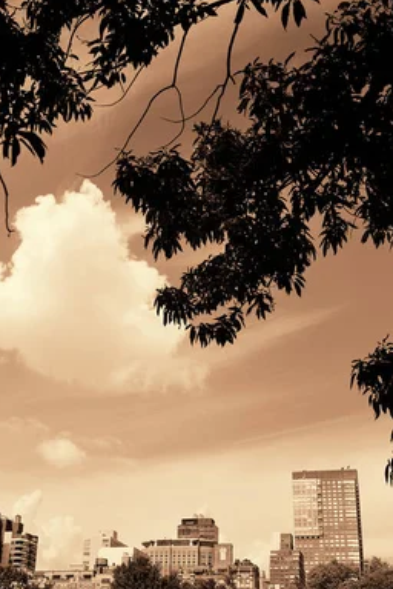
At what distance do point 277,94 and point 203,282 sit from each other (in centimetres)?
292

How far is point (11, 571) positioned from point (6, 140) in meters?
75.0

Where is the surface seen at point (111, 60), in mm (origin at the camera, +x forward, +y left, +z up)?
(8609, 957, 2611)

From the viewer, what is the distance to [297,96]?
879 centimetres

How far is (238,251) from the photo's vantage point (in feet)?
34.2

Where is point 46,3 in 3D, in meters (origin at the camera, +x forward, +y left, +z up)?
(8.72, 1.70, 3.29)

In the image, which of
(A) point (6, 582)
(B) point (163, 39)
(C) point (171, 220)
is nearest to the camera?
(B) point (163, 39)

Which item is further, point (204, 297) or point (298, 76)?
point (204, 297)

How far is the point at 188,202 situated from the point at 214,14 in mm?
3038

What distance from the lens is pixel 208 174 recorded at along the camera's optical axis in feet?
33.2

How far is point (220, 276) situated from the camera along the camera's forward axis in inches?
424

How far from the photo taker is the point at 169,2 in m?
8.04

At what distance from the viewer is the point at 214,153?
1010 cm

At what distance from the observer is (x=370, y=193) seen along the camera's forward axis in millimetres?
9802

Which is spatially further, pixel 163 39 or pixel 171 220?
pixel 171 220

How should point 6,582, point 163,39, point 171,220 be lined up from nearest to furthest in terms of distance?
point 163,39, point 171,220, point 6,582

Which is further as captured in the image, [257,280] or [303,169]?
[257,280]

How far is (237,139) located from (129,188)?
1.66 meters

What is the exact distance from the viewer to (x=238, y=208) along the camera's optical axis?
9.97 metres

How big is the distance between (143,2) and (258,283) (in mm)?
4044

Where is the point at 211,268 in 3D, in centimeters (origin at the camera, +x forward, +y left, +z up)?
(1085, -21, 37)

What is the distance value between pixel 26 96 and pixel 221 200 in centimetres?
295

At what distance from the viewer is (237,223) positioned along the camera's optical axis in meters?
9.99
